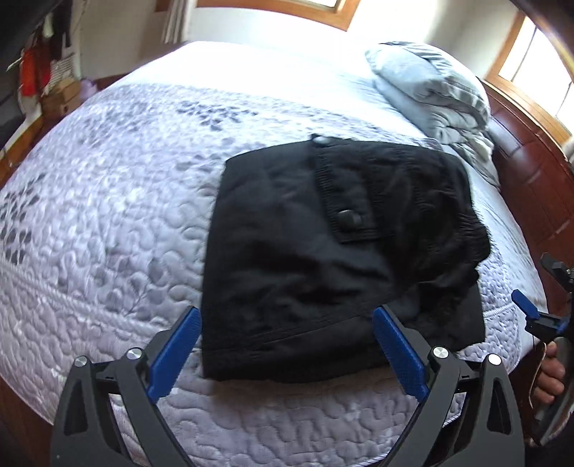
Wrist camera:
Quick one: depth of the spot at (x=250, y=255)?
About 16.7 cm
From the camera, how far is the spot at (x=167, y=138)?
About 29.4 cm
Does the spot at (x=446, y=212) or the spot at (x=298, y=97) sit farther from the camera?
The spot at (x=298, y=97)
Is the spot at (x=400, y=351) nearer the camera than the spot at (x=420, y=316), or is it the reverse?
The spot at (x=400, y=351)
